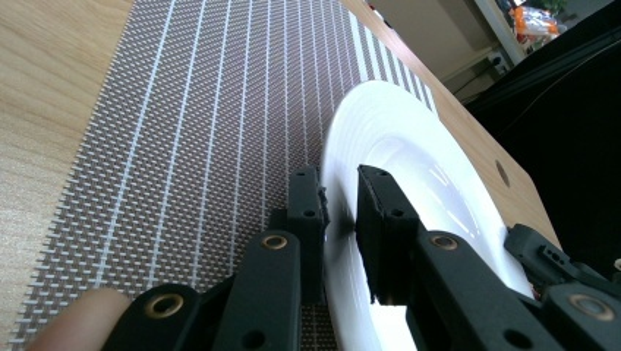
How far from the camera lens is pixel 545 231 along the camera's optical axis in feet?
1.835

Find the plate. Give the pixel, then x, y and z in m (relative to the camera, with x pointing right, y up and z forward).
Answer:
(409, 160), at (0.063, 0.010, 0.203)

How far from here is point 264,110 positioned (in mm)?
152

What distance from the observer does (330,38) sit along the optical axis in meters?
0.235

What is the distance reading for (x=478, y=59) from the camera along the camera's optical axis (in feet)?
5.715

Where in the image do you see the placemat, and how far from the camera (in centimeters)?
(204, 110), 12.6 centimeters

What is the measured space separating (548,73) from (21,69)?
1.686 m

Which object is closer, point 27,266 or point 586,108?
point 27,266

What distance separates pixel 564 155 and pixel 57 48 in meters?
1.639

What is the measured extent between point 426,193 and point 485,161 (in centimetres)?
28.0

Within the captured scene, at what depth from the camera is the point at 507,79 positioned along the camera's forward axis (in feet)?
4.794

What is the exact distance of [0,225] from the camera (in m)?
0.073

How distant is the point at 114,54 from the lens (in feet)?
0.356

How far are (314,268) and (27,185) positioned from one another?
75 millimetres

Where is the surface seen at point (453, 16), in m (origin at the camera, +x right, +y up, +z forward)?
(0.713, 0.796, 1.578)

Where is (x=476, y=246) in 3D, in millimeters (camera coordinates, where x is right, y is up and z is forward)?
(115, -49, 219)

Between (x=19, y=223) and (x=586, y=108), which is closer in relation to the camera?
(x=19, y=223)

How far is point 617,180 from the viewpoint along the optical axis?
3.879ft
